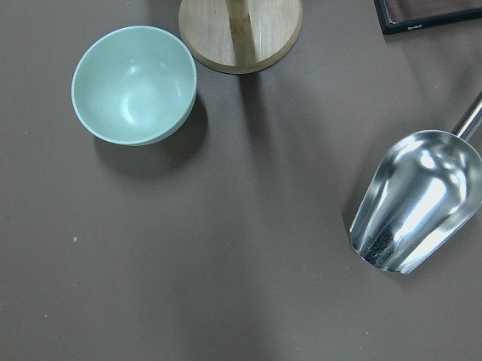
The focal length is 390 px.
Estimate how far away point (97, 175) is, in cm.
45.0
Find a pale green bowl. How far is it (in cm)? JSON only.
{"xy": [135, 78], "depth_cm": 45.9}
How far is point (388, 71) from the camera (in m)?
0.449
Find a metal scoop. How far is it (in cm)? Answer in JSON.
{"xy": [426, 189], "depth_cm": 39.4}
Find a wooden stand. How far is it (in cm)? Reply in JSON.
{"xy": [241, 10], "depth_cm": 44.9}
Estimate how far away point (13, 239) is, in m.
0.441
